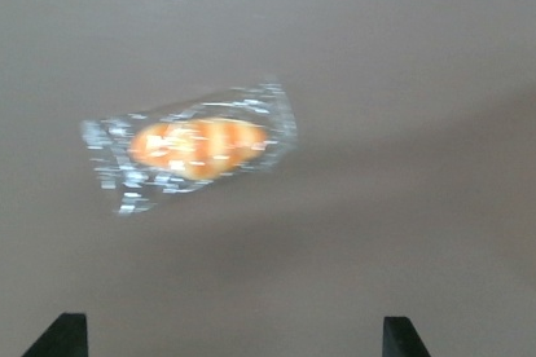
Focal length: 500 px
Identify whether the roll at (189, 146) is left or right of the gripper in the image.
Left

gripper pushed 57 centimetres where it points... still short of the roll at (189, 146)?
No

